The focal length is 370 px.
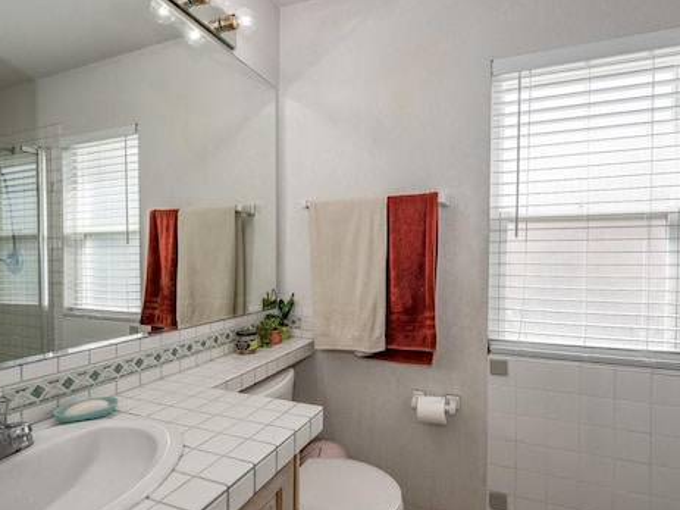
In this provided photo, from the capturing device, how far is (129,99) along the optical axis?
4.14ft

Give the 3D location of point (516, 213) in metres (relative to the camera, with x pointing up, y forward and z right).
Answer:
(0.17, 1.54, 0.74)

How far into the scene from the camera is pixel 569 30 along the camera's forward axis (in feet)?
4.76

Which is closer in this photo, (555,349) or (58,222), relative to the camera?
(58,222)

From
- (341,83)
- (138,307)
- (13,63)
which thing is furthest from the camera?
(341,83)

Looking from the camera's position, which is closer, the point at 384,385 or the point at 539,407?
the point at 539,407

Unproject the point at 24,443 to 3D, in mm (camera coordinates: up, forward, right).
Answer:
(-397, 795, -662)

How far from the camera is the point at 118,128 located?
4.03ft

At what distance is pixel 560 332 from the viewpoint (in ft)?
4.84

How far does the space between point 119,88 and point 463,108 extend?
129 centimetres

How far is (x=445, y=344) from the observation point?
63.5 inches

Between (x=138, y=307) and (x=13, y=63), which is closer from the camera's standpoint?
(x=13, y=63)

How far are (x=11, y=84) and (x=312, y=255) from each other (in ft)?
3.79

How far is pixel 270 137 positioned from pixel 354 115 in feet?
1.46

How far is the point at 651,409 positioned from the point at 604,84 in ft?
4.06

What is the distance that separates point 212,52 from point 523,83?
1.29 m

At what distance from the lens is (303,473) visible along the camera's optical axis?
1429mm

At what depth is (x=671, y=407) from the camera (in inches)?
50.6

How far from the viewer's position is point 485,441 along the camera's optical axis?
1544mm

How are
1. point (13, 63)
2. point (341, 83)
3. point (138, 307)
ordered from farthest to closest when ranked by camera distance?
point (341, 83)
point (138, 307)
point (13, 63)

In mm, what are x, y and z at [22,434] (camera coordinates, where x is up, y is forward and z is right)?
(-377, 794, -663)

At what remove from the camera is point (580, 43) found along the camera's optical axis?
1.43 m

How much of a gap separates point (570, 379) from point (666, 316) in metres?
0.41
